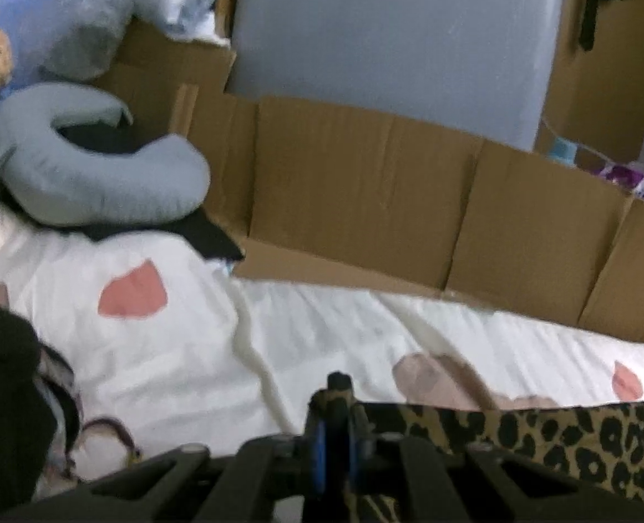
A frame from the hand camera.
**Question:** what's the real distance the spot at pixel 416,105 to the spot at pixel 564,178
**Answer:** approx. 0.214 meters

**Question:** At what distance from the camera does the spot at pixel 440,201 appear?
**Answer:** approx. 0.514 meters

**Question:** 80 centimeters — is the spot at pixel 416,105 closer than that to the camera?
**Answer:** yes

